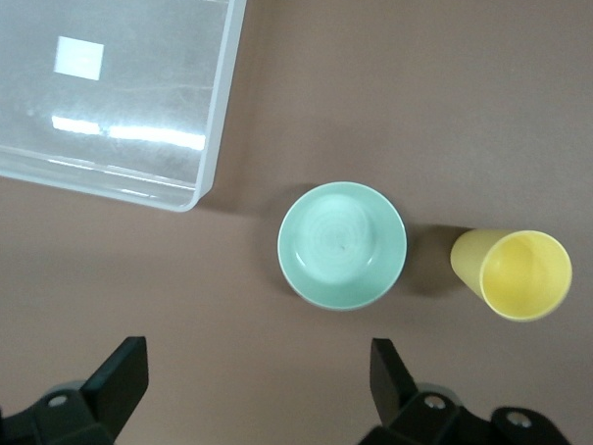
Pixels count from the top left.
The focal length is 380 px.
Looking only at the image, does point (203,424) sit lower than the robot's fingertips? yes
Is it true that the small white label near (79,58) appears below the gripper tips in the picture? no
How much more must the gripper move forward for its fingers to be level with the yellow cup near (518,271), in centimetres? 20.6 centimetres
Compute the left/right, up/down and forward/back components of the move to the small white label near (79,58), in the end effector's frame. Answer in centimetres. 19.2 centimetres left, then 20.1 centimetres up, then 23.0 centimetres forward
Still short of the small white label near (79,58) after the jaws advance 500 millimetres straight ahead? no
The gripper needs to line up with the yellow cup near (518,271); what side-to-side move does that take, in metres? 0.241 metres right
